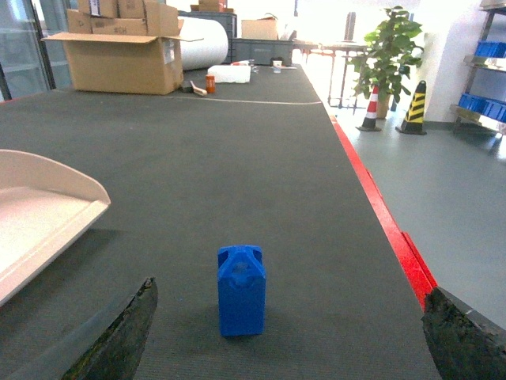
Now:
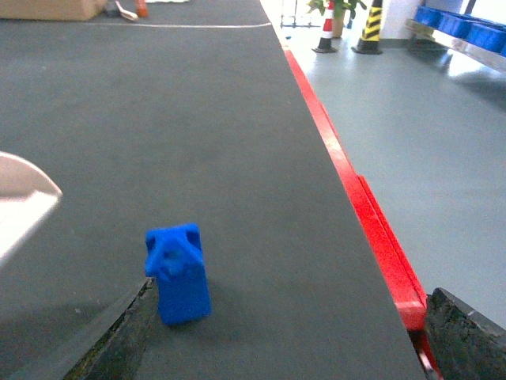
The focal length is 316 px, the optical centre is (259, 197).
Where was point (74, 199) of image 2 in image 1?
[150, 228]
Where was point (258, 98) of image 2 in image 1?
[309, 161]
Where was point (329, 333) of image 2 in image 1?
[373, 364]
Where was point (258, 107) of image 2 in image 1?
[309, 168]
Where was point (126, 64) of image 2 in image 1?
[195, 128]
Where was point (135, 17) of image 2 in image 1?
[205, 93]
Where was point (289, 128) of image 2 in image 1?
[337, 188]
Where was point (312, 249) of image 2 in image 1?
[358, 290]
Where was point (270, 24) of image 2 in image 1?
[321, 102]
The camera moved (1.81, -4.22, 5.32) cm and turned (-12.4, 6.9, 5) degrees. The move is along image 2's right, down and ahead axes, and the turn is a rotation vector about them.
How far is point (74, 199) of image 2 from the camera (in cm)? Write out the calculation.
In image 1: (150, 228)
Lens distortion: small
Without the rotation = (150, 228) rotated by (12.4, -6.9, -5) degrees = (106, 171)
Shift in x = 106 - 74 = 32 px
Pixels from centre = 106 - 259 = -153 px
Depth = (focal length * move right - pixels from centre * move ahead) / shift = (316 * 1.81 - (-153) * 5.32) / 32 = (571.96 - (-813.96)) / 32 = 1385.92 / 32 = 43.3 cm
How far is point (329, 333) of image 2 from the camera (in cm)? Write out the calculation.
In image 1: (373, 364)
Lens distortion: small
Without the rotation = (373, 364) rotated by (12.4, -6.9, -5) degrees = (334, 273)
Shift in y = 273 - 333 = -60 px
Pixels from centre = 273 - 197 = 76 px
Depth = (focal length * move down - pixels from centre * move ahead) / shift = (316 * (-4.22) - 76 * 5.32) / (-60) = (-1333.52 - 404.32) / (-60) = -1737.84 / (-60) = 29.0 cm
